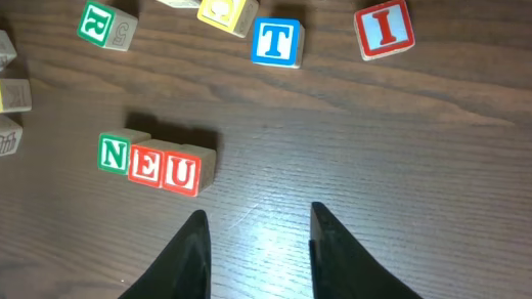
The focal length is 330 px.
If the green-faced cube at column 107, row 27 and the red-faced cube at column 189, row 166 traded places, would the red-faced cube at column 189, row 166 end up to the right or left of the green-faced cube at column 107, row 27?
left
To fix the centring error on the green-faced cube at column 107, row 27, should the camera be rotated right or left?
left
